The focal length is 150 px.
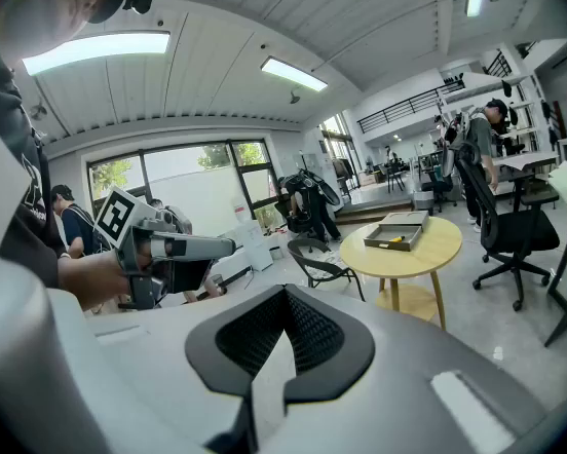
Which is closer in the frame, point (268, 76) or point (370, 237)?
point (370, 237)

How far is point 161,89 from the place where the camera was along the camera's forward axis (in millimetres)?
1222

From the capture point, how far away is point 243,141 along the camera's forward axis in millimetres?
3137

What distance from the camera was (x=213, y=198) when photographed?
9.089 feet

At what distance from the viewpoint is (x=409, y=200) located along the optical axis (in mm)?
2647

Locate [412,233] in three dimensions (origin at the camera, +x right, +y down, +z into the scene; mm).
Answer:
(618, 45, 621)

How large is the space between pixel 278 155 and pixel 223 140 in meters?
1.29

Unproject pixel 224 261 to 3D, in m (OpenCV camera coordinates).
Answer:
(-0.954, 0.567, 2.433)

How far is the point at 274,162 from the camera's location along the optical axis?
3.51 m

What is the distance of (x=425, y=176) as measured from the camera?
11.365ft

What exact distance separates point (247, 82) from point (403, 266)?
9.066ft

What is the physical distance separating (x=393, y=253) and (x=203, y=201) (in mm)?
2902

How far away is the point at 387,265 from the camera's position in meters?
0.53

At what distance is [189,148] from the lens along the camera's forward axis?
97.13 inches

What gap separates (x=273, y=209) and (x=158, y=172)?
7.981ft

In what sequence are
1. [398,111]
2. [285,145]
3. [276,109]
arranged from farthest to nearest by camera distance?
[398,111]
[285,145]
[276,109]

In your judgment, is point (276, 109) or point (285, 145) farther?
point (285, 145)
